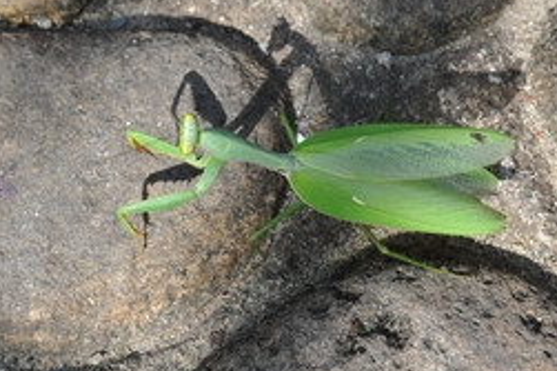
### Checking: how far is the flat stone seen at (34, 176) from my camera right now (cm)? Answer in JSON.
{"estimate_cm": 30.8}

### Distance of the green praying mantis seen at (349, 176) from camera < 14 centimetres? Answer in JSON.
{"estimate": false}

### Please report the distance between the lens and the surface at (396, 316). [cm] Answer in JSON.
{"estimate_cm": 29.0}

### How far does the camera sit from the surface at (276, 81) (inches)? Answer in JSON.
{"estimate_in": 12.9}

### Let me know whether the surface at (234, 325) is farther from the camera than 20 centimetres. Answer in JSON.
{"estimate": true}

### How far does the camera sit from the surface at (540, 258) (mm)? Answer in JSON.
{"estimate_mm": 306}

